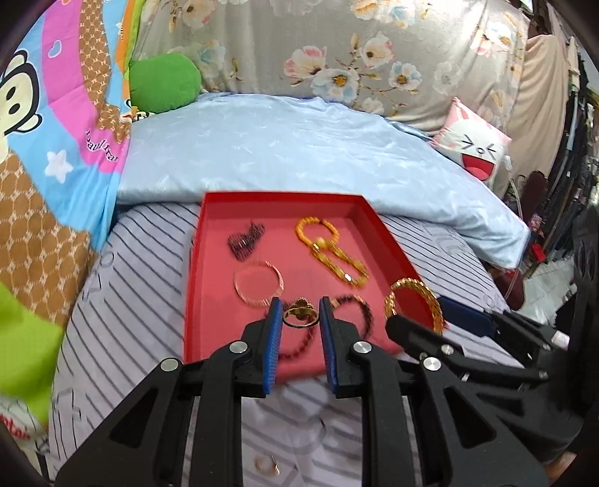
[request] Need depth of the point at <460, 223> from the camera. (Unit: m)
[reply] Its depth is about 0.445 meters.
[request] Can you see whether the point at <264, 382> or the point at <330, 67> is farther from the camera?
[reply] Farther: the point at <330, 67>
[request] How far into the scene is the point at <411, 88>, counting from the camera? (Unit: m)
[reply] 0.844 meters from the camera.
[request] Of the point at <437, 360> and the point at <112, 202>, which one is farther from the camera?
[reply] The point at <112, 202> is the more distant one.
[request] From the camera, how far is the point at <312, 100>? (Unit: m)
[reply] Its depth is about 0.892 meters.
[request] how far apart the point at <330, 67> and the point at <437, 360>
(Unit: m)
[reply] I'd say 1.108 meters.
